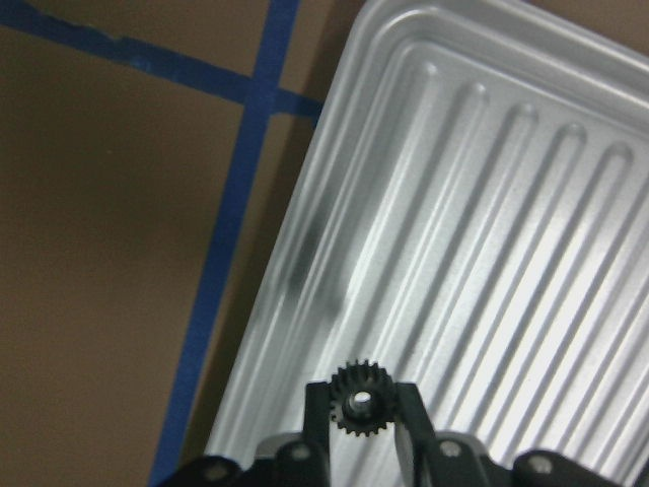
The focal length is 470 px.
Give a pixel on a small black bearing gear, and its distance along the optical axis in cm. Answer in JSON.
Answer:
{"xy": [357, 397], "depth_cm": 14.6}

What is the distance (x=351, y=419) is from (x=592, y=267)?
11.5cm

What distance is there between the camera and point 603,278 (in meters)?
0.19

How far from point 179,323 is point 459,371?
11.5cm

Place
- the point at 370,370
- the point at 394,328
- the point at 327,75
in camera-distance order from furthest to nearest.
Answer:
the point at 394,328, the point at 327,75, the point at 370,370

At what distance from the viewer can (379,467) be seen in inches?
7.91

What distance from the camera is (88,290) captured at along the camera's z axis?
185mm

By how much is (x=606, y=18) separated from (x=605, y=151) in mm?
47

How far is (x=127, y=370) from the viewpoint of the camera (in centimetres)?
19.3

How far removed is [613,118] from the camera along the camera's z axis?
172mm

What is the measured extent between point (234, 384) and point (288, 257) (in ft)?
0.19

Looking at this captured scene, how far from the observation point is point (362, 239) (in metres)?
0.18

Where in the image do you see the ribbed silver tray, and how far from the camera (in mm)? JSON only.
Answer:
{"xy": [507, 255], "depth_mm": 183}

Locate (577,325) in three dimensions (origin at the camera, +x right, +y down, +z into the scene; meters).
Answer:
(0.101, 0.033, 0.190)

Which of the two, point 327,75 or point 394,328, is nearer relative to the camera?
point 327,75

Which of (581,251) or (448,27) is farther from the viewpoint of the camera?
(581,251)

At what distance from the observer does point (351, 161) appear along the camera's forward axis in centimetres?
17.4

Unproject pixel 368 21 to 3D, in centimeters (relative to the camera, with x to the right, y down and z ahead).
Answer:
(1.4, -7.3, 15.5)

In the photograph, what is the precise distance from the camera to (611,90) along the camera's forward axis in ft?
0.56
